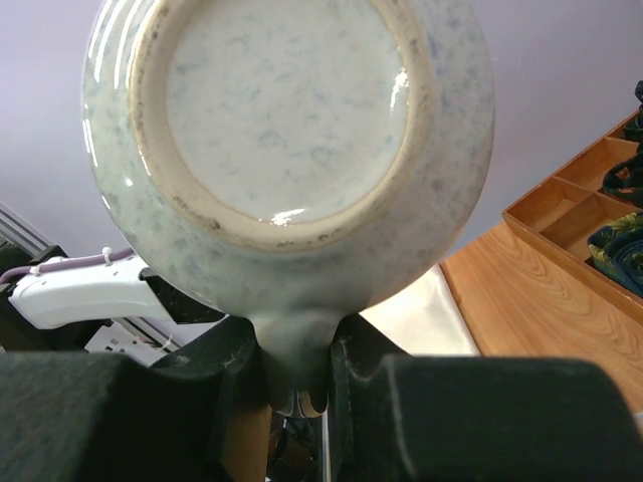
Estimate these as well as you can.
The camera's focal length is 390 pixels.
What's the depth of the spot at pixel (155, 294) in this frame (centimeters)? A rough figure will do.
Approximately 32 centimeters
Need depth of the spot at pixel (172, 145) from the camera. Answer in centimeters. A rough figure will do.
Approximately 7 centimeters
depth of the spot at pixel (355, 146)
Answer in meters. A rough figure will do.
Approximately 0.07 meters
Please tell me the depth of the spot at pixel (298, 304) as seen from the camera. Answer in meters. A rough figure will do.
Approximately 0.08 meters
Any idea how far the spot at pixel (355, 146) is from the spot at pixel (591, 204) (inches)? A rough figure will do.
Approximately 21 inches
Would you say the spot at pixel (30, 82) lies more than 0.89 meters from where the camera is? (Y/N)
N
